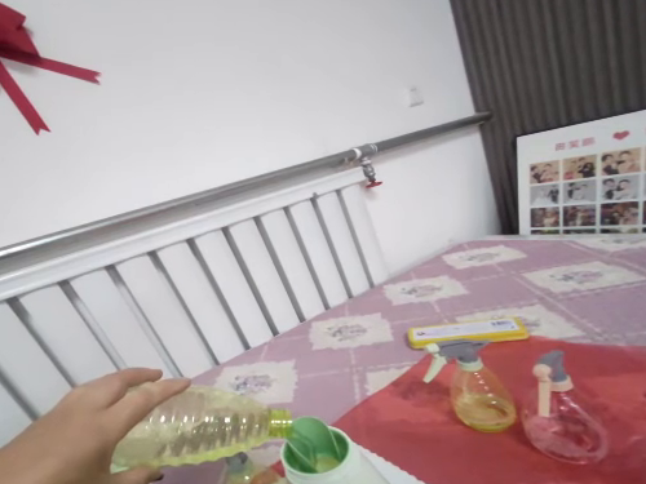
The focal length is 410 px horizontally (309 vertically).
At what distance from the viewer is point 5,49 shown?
0.710m

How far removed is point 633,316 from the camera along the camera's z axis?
846 mm

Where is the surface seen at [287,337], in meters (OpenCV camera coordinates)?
(-0.095, 0.332, 1.032)

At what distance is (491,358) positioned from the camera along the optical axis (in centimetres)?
76.5

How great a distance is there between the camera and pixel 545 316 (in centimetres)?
89.6

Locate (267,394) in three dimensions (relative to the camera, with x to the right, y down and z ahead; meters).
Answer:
(-0.115, 0.413, 0.786)

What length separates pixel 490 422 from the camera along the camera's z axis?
0.585 metres

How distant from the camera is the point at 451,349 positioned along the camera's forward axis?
558 millimetres

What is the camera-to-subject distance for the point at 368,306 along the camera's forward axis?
3.785 ft

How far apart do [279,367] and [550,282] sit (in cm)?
68.5

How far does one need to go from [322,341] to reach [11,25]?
1.031 metres

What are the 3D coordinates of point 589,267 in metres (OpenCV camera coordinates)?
(0.617, 0.092, 1.097)

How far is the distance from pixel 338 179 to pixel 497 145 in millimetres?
803

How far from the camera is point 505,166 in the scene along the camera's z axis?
1.716 meters

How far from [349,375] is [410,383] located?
121 millimetres

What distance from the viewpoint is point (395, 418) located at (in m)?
0.650
